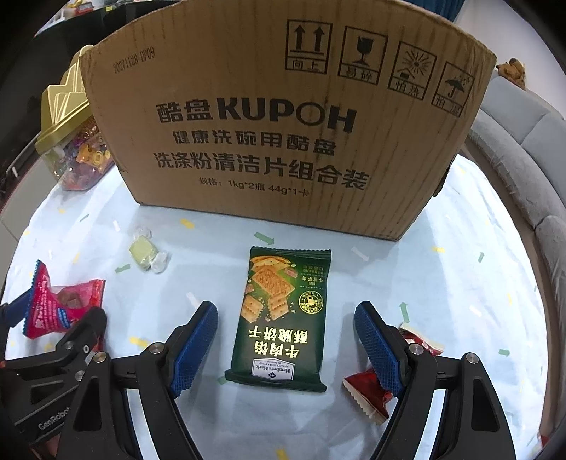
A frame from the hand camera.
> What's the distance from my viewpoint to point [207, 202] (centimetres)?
14.9
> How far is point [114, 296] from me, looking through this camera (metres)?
0.118
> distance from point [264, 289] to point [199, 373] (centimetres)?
6.2
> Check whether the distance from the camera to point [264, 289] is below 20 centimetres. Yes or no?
Yes
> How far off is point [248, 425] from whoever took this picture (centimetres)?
8.4
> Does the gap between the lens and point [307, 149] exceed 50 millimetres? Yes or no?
Yes
